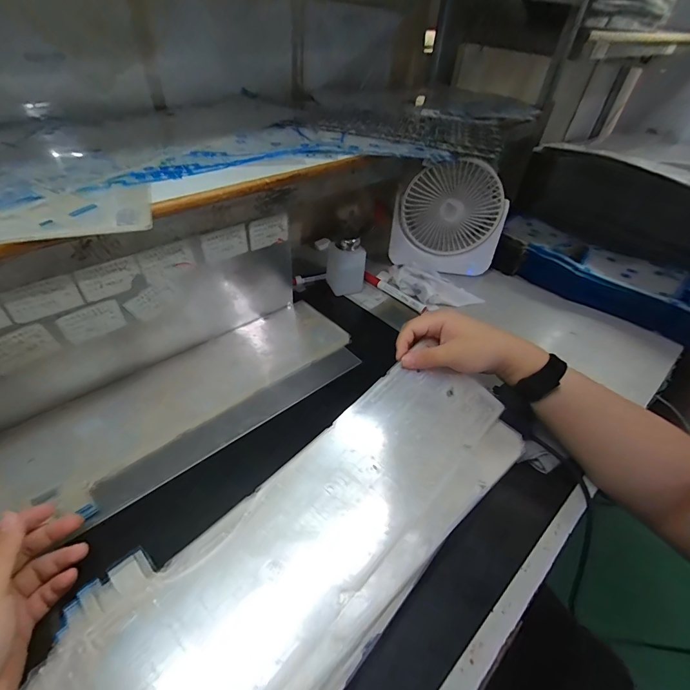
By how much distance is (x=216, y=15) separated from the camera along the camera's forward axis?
501 mm

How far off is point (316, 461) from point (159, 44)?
56.1cm

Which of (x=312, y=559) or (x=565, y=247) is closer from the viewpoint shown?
(x=312, y=559)

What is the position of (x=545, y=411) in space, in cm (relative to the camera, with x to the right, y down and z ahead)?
(22.5, 7.5, 41.3)

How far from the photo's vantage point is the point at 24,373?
39.6 centimetres

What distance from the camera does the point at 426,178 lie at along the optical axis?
60.7 cm

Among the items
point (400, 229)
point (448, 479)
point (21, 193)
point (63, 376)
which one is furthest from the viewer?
point (400, 229)

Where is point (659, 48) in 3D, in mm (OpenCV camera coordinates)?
(869, -821, 1015)

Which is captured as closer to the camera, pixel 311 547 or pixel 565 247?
pixel 311 547

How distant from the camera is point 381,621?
0.285 m

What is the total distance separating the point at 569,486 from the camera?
0.403 metres

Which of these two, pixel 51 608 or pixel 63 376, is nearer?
pixel 51 608

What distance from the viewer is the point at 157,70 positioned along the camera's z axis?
488 millimetres

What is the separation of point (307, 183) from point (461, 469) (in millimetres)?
335

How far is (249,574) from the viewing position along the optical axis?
29.8 centimetres

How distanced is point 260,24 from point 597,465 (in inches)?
28.79

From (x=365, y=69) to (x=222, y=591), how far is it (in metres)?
0.810

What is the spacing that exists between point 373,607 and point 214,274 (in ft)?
1.326

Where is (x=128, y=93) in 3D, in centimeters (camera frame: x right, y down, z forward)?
(-28.0, -32.6, 47.6)

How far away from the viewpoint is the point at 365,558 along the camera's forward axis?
310 mm

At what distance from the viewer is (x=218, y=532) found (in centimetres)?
31.8

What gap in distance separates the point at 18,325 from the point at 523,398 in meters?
0.538

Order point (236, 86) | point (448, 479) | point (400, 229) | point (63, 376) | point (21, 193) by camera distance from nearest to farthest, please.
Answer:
point (21, 193)
point (448, 479)
point (63, 376)
point (236, 86)
point (400, 229)
